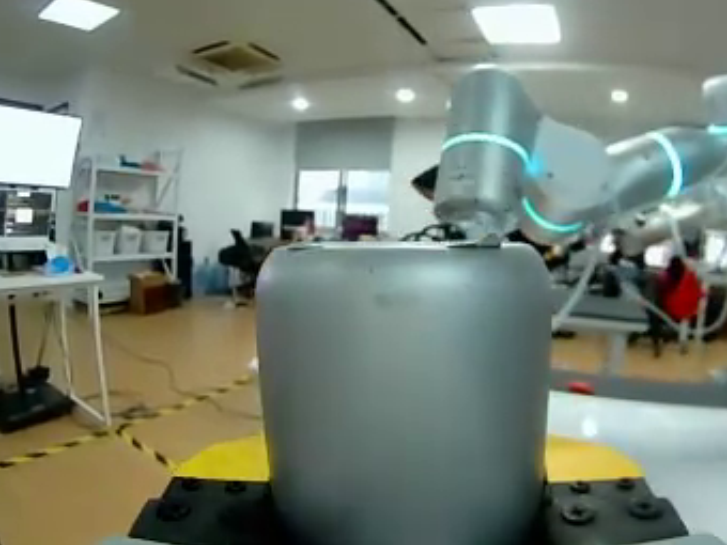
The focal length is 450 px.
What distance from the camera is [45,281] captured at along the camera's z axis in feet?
4.995

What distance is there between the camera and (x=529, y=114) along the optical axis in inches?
19.03

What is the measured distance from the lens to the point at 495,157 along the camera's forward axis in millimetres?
451

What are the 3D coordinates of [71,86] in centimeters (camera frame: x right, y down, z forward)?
(-330.3, -195.0, 394.4)

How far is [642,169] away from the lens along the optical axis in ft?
1.610

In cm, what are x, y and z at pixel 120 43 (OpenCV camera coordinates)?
(-235.7, -207.1, 342.5)

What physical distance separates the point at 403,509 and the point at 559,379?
2.617 ft

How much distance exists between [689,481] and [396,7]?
3.317m

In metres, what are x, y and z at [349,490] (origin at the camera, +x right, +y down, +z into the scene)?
(-0.003, 0.036, 0.069)

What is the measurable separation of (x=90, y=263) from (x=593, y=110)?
17.872ft

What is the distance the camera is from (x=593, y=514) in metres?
0.064

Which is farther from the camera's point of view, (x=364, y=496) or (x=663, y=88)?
(x=663, y=88)

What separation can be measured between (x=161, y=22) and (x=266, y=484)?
4044 mm

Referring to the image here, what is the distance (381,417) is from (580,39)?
3.828 meters

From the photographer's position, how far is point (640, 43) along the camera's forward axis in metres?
2.748

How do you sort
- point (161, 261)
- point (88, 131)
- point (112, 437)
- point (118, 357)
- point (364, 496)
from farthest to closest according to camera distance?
point (161, 261)
point (88, 131)
point (118, 357)
point (112, 437)
point (364, 496)

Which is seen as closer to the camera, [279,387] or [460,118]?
[279,387]

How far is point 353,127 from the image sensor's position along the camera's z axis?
5.467 metres

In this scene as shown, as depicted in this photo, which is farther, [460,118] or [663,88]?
[663,88]

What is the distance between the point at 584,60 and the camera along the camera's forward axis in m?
3.317

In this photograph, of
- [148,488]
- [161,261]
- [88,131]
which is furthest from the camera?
[161,261]

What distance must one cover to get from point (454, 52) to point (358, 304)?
13.552ft

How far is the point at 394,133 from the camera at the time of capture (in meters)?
5.298
